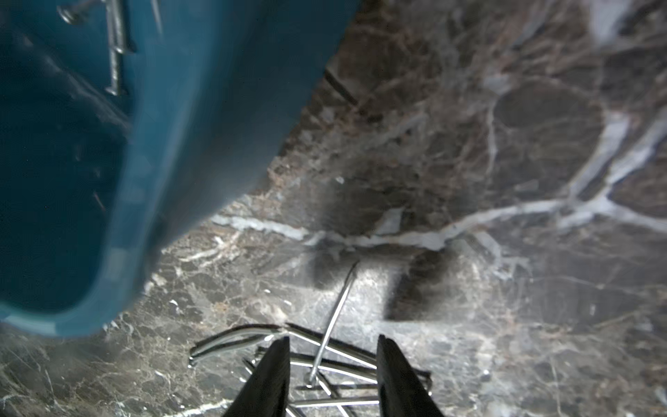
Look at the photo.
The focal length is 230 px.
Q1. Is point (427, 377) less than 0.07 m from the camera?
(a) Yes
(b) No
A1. b

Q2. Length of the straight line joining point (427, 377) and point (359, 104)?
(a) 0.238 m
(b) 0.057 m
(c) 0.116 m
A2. c

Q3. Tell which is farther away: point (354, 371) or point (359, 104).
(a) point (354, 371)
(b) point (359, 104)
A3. a

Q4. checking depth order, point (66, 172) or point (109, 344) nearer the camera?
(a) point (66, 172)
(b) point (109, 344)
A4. a

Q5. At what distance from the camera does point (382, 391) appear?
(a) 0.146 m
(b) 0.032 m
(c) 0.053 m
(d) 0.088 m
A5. d

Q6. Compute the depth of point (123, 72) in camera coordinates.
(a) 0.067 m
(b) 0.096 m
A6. b

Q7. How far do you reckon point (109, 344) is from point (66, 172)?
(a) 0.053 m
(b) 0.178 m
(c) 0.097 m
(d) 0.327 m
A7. b

